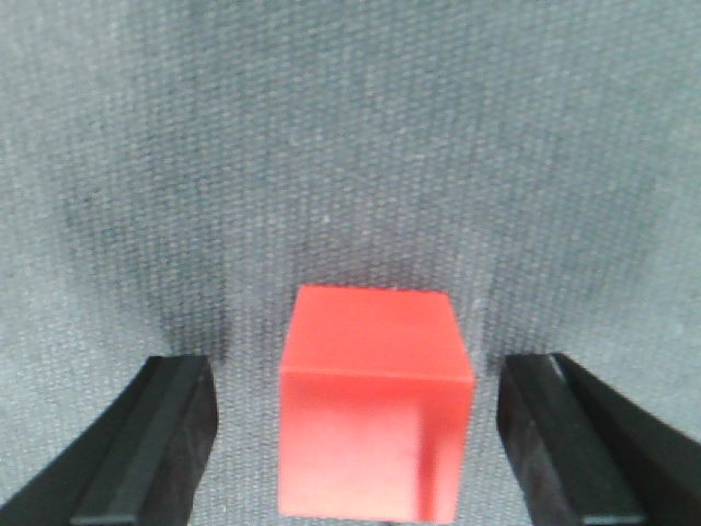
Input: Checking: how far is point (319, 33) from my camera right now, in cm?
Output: around 10cm
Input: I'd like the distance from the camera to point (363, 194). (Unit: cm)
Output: around 11cm
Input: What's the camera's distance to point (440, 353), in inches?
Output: around 4in
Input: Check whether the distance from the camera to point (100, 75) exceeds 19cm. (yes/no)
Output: no
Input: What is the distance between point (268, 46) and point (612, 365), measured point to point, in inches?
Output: around 4in
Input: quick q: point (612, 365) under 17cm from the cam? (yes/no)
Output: yes
